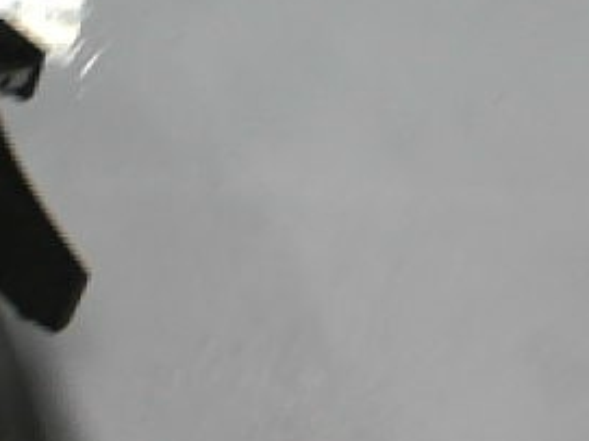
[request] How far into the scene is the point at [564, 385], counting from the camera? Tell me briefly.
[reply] The point at [564, 385] has a depth from the camera of 310 millimeters.
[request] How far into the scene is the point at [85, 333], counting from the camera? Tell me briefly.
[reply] The point at [85, 333] has a depth from the camera of 400 millimeters.
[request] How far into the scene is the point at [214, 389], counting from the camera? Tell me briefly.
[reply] The point at [214, 389] has a depth from the camera of 360 millimeters.
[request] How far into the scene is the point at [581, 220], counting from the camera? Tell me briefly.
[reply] The point at [581, 220] has a depth from the camera of 339 millimeters.
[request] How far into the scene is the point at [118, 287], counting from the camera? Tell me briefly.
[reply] The point at [118, 287] has a depth from the camera of 407 millimeters.
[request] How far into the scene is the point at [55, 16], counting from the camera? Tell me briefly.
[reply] The point at [55, 16] has a depth from the camera of 535 millimeters.
